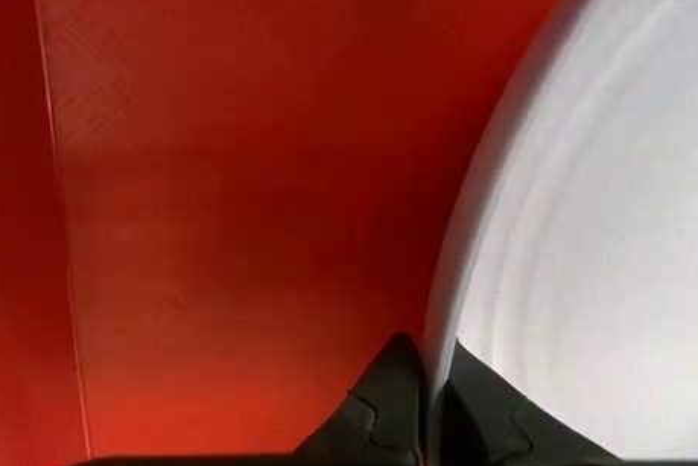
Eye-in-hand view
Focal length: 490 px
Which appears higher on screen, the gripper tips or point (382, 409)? The gripper tips
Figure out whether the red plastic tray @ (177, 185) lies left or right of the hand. Left
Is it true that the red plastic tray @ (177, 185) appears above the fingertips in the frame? Yes
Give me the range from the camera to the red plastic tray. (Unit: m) 0.107 m
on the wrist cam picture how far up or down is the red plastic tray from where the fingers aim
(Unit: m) Up 0.037 m
